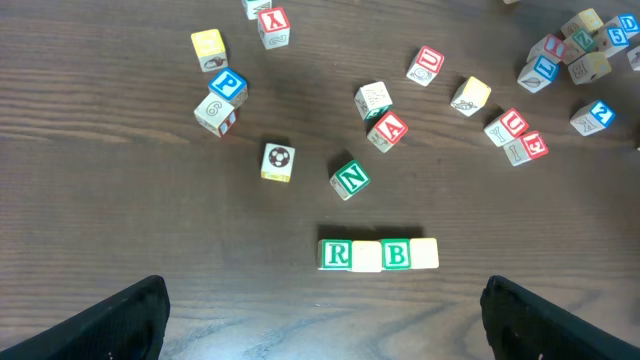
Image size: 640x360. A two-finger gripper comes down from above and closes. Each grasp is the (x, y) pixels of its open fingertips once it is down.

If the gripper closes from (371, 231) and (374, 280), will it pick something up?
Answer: Yes

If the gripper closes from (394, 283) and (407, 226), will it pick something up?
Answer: Yes

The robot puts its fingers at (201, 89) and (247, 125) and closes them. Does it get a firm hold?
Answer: Yes

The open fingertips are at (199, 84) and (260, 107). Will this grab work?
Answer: Yes

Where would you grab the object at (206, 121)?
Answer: [[200, 96], [248, 116]]

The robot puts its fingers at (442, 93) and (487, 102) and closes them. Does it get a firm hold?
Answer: Yes

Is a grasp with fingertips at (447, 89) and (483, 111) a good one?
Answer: Yes

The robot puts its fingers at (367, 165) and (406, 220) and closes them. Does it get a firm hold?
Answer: No

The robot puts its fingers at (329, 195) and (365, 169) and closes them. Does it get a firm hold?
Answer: Yes

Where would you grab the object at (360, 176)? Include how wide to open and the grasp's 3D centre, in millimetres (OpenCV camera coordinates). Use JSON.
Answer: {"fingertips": [[312, 190], [380, 177]], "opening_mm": 79, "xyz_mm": [28, 4, 359]}

